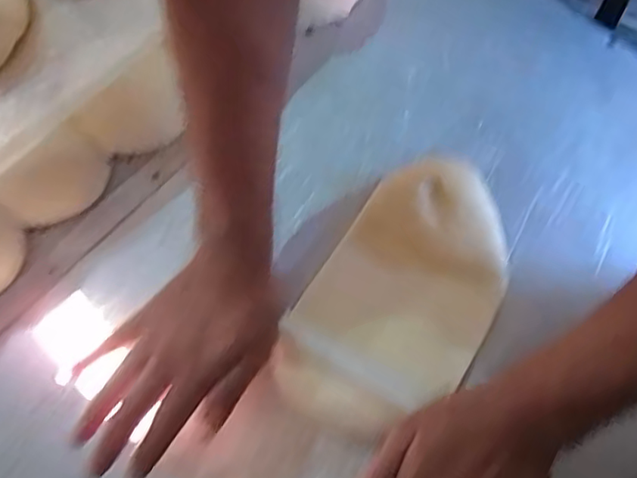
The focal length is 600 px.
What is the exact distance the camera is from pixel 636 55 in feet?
1.597

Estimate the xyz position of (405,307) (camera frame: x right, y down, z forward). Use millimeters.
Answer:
(62, 49, 434)

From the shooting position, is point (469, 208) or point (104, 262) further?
point (104, 262)

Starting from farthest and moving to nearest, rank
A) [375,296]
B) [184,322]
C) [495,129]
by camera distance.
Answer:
[495,129], [375,296], [184,322]

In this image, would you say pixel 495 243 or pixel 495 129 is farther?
pixel 495 129

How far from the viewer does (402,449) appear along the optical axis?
36.7 centimetres

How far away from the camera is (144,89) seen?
0.477 m

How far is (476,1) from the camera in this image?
521 millimetres

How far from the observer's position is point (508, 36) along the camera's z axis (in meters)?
0.508

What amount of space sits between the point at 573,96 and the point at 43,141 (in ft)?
1.369

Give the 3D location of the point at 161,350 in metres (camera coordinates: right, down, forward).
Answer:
(-0.104, 0.074, 0.401)

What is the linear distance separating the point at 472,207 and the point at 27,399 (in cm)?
37.2

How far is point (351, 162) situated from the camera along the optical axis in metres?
0.497

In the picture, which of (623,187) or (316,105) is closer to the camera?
(623,187)

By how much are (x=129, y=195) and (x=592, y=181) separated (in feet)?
1.216

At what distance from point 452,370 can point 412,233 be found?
0.333ft

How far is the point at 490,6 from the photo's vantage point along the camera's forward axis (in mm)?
518

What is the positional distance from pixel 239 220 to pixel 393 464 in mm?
180

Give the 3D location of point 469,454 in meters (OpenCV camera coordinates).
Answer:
(0.088, 0.126, 0.353)

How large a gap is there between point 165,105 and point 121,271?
0.140 meters

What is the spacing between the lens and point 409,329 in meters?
0.430

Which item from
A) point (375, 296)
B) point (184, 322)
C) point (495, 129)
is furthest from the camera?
point (495, 129)

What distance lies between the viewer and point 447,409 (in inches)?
14.33
